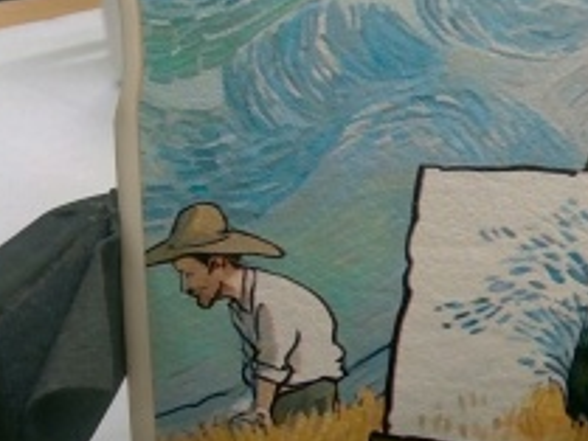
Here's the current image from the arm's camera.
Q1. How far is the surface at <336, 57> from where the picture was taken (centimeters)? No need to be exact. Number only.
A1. 8

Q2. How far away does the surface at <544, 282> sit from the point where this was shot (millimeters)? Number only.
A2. 77

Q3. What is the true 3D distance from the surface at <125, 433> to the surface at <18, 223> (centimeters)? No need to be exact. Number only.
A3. 12

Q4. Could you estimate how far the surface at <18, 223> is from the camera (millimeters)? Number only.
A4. 268

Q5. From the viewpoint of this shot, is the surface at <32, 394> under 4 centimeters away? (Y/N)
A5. N.

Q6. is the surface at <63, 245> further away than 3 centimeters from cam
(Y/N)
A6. Y.

